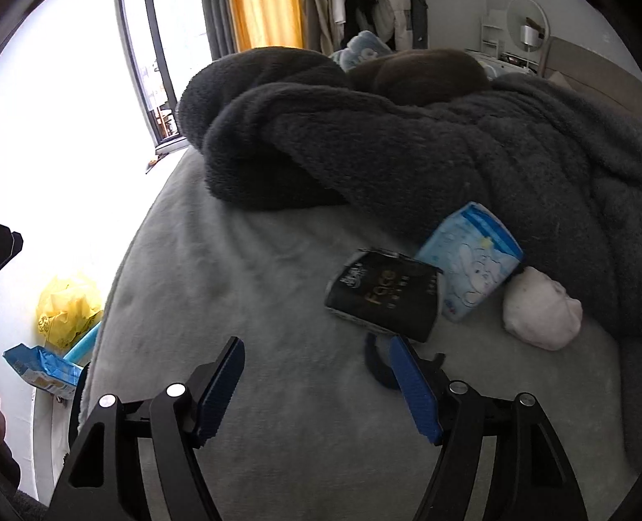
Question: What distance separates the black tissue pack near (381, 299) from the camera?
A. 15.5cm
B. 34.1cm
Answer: A

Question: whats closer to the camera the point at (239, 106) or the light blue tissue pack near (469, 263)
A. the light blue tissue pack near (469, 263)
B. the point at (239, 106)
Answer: A

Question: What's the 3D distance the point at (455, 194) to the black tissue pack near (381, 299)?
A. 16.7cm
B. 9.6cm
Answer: B

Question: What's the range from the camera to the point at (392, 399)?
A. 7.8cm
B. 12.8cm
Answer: B

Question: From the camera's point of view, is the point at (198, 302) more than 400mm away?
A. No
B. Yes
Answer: A

